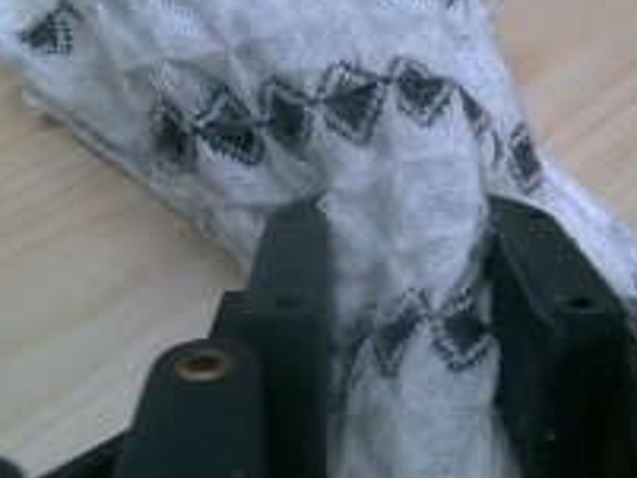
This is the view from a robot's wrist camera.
**Find out if pixel x=572, y=438 is farther than 1.7 inches from the camera**
Yes

**What's the depth to pixel x=597, y=403 (inches)?**
2.9 inches

**Quick one: depth of pixel x=413, y=239 (inches)?**
3.4 inches

**Depth reading at pixel x=280, y=204 (inches)?**
3.8 inches

**Depth reading at pixel x=470, y=378 (inches)?**
3.3 inches

**Is pixel x=172, y=87 less than 2 inches out from the lens?**
No

**In this picture, how far from the camera is pixel x=118, y=419 (inches)?**
4.6 inches

